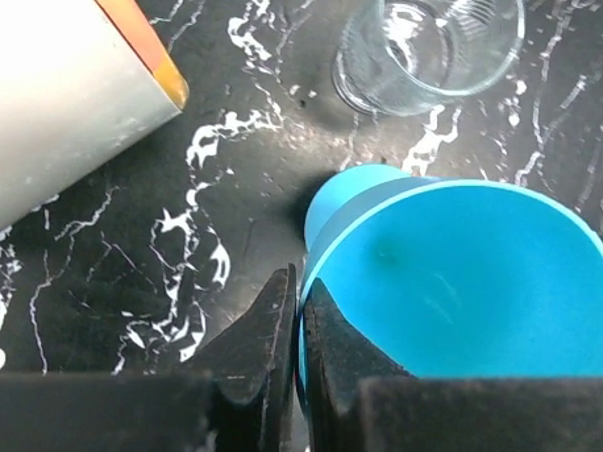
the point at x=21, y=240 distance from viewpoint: 0.307 metres
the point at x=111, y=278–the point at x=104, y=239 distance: 0.025 metres
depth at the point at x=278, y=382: 0.080 metres
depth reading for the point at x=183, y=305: 0.325 metres
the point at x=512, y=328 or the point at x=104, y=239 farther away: the point at x=104, y=239
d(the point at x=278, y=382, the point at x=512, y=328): 0.112 metres
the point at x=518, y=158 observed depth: 0.349 metres
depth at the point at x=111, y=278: 0.317 metres
